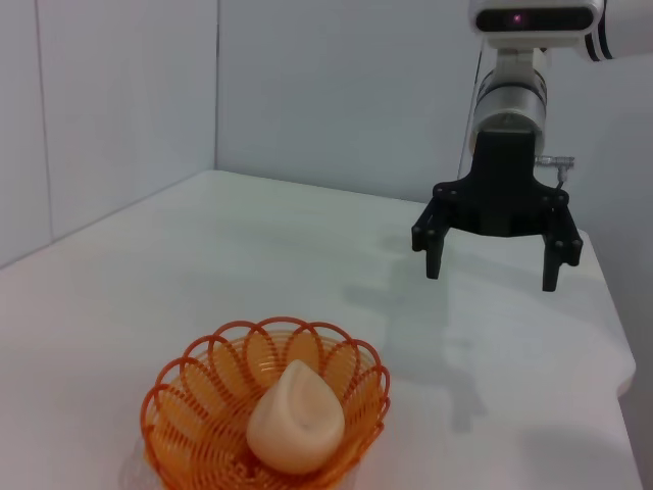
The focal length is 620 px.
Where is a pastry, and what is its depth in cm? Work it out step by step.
Pixel: (294, 421)
Opposite edges: (265, 463), (329, 387)
Size in pixels = √((329 − 265)² + (463 − 387)²) = 99 px
Physical size ≈ 5.8 cm
Depth = focal length × physical size / size in pixels = 620 × 5.8 / 99 = 36.3 cm
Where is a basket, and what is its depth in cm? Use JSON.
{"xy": [203, 354], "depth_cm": 41.8}
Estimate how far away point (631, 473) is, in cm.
41.9
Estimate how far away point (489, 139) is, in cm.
40.5
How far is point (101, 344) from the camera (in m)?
0.491
